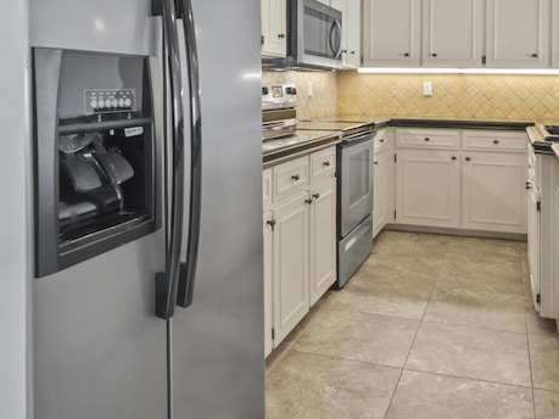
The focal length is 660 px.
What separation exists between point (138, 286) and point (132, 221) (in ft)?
0.45

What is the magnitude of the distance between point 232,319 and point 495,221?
3.73 m

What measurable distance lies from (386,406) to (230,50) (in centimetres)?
137

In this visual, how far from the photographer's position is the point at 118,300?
1.29 m

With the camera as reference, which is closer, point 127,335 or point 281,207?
point 127,335

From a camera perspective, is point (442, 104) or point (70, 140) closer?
point (70, 140)

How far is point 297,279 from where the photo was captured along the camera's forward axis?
290cm

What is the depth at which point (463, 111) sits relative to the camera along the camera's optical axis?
5448 millimetres

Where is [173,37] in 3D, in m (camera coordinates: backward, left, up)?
(-1.35, 0.21, 0.35)

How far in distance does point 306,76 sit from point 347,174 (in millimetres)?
1504

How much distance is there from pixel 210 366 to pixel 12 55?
3.21 feet

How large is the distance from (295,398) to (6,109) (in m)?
1.75

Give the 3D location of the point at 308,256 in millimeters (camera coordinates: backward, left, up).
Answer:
(-3064, -137, -220)

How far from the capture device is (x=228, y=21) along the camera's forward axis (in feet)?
5.44

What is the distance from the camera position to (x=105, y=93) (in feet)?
3.99

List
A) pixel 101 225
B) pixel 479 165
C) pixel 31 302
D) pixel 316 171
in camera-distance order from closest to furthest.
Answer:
1. pixel 31 302
2. pixel 101 225
3. pixel 316 171
4. pixel 479 165

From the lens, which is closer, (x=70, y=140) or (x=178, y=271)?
(x=70, y=140)

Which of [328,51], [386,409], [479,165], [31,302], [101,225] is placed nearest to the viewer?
[31,302]

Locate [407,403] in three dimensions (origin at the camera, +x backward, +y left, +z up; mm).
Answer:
(-2322, -459, -697)

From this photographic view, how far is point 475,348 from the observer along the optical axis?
283 cm

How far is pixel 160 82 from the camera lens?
1358 millimetres

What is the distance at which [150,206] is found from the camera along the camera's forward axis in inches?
53.9

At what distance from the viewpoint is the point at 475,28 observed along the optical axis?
508 cm
